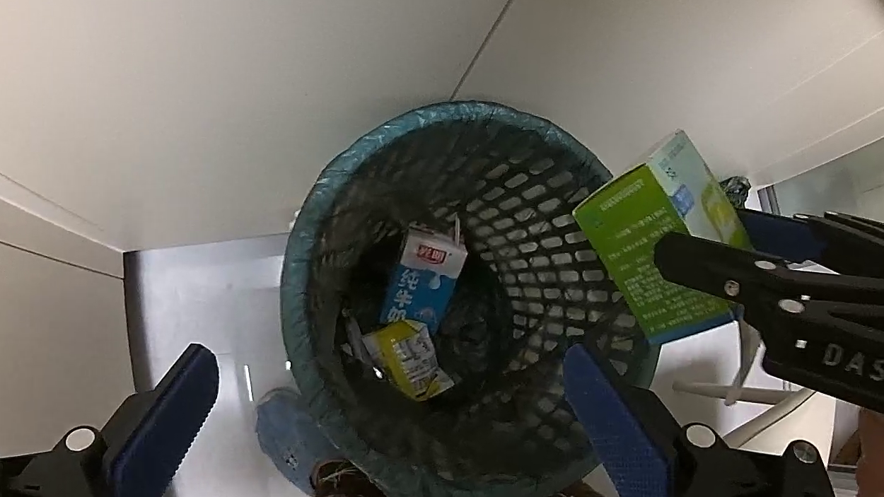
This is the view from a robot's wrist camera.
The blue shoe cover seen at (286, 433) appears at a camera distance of 66 centimetres.
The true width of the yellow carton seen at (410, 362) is 6 centimetres.
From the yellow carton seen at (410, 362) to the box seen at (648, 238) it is 34 centimetres.
